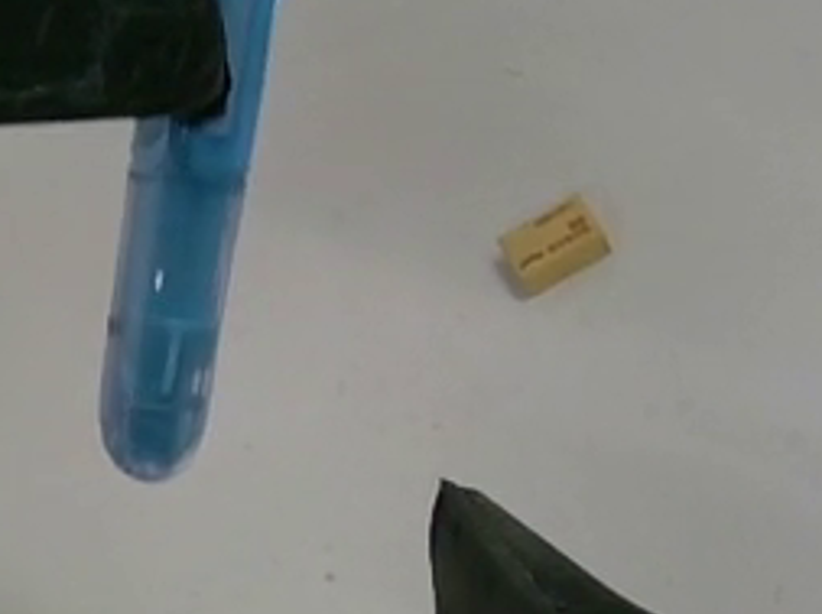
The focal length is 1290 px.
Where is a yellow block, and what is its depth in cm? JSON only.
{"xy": [560, 242], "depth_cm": 43.6}
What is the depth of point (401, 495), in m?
0.428
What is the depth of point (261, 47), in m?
0.136
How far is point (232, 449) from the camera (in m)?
0.473
